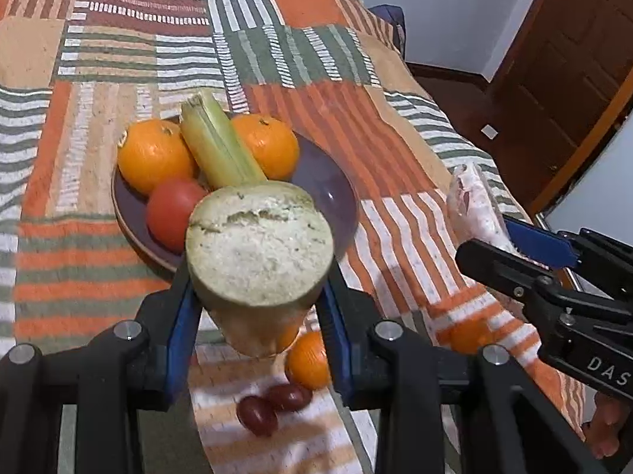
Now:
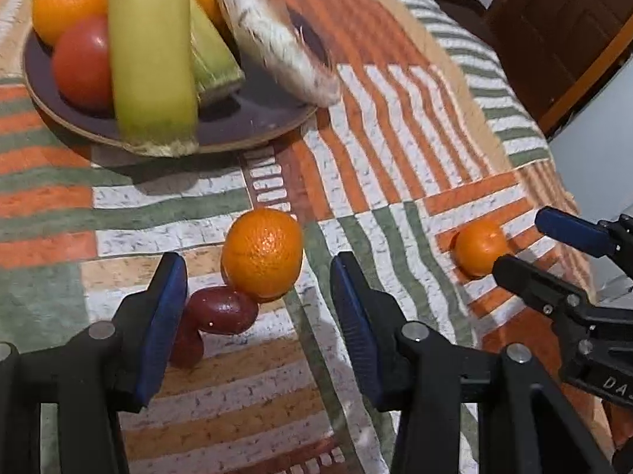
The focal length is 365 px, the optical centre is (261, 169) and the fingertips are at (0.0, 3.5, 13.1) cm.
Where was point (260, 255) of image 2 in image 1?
[315, 362]
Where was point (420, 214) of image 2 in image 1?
[424, 319]
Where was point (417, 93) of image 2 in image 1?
[423, 218]
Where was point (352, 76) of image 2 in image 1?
[373, 209]
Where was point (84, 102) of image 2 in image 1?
[175, 246]
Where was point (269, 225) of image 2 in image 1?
[320, 342]
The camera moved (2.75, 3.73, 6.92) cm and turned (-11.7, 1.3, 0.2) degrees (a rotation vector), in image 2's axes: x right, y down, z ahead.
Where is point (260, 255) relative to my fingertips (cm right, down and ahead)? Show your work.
In image 1: (315, 362)
Lens distortion: too large to triangulate
Estimated depth ≈ 13.5 cm
Right of the camera = (x − centre x) × depth / focal length = (260 − 261) × 13.5 / 365 = 0.0 cm
Down from the camera = (y − centre y) × depth / focal length = (255 − 169) × 13.5 / 365 = 3.2 cm
Offset = (right, down, depth) − fingertips = (0.0, 3.2, 13.5) − (0.0, 3.5, 13.1) = (0.0, -0.3, 0.4) cm
If I closed now, would that point be between the fingertips? yes
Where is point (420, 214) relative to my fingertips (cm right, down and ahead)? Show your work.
In image 1: (424, 319)
Lens distortion: too large to triangulate
Estimated depth ≈ 20.4 cm
Right of the camera ≈ 9.6 cm
Down from the camera ≈ 2.7 cm
Offset = (right, down, depth) − fingertips = (9.6, 2.7, 20.4) − (0.0, 3.5, 13.1) = (9.6, -0.8, 7.3) cm
If I closed now, would that point be between the fingertips? no
